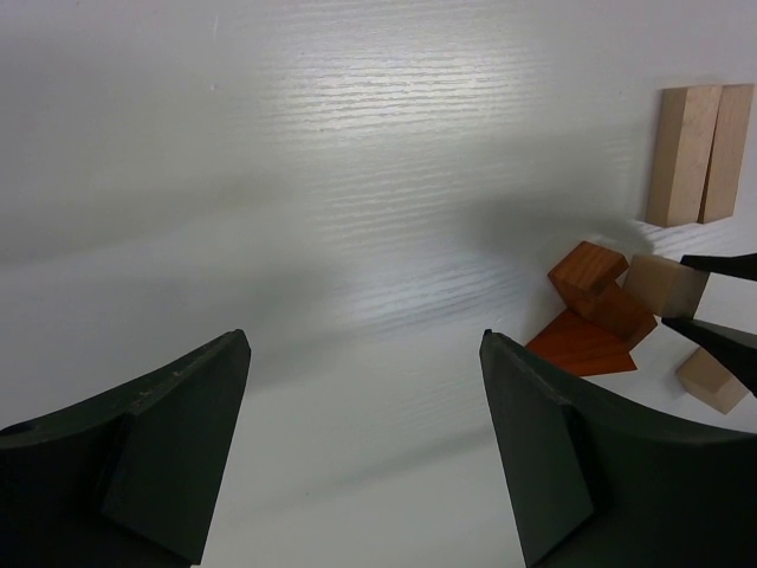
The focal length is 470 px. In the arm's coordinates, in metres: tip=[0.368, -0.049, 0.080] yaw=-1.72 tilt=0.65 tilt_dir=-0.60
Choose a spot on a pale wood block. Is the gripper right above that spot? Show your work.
Pale wood block: at (690, 107)
Where the gripper would land: (317, 279)
Error right in the picture ≈ 0.198 m
Error up in the picture ≈ 0.078 m
Picture right, in the arm's axes = (cos(yaw), sin(yaw)) = (cos(-1.72), sin(-1.72)) = (-0.149, -0.989)
Picture up, in the arm's axes = (-sin(yaw), cos(yaw)) = (0.989, -0.149)
Move = error right × picture right + error up × picture up = 0.198 × (-0.149, -0.989) + 0.078 × (0.989, -0.149) = (0.048, -0.207) m
New position = tip + move = (0.368, -0.049) + (0.048, -0.207) = (0.416, -0.256) m
Distance to move = √(0.048² + (-0.207)²) = 0.212 m
Lined up (within 0.02 m)? 0.212 ≥ 0.02, so no
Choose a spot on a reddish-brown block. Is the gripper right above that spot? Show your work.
Reddish-brown block: at (576, 346)
Where the gripper would land: (317, 279)
Error right in the picture ≈ 0.142 m
Error up in the picture ≈ -0.049 m
Picture right, in the arm's axes = (cos(yaw), sin(yaw)) = (cos(-1.72), sin(-1.72)) = (-0.149, -0.989)
Picture up, in the arm's axes = (-sin(yaw), cos(yaw)) = (0.989, -0.149)
Move = error right × picture right + error up × picture up = 0.142 × (-0.149, -0.989) + (-0.049) × (0.989, -0.149) = (-0.070, -0.133) m
New position = tip + move = (0.368, -0.049) + (-0.070, -0.133) = (0.298, -0.182) m
Distance to move = √((-0.070)² + (-0.133)²) = 0.150 m
Lined up (within 0.02 m)? 0.150 ≥ 0.02, so no
